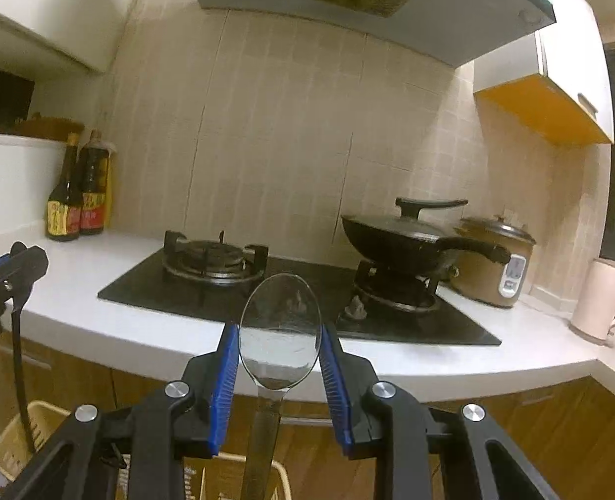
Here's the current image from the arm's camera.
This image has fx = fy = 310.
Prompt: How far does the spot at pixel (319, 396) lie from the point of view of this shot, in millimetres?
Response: About 359 mm from the camera.

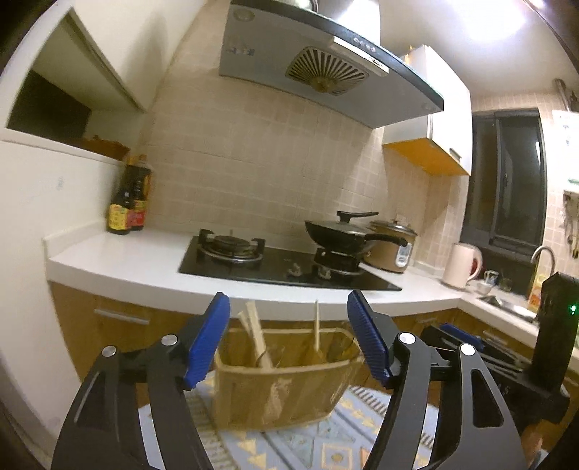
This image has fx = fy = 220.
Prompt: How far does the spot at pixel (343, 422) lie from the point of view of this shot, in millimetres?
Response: About 267 mm from the camera.

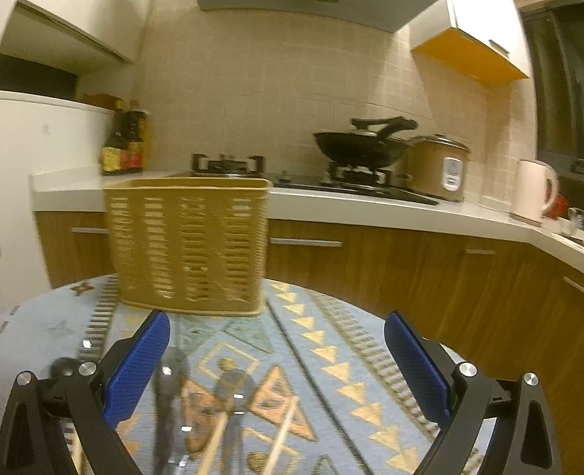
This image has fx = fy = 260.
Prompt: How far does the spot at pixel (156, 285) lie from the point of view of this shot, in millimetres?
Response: About 273 mm from the camera.

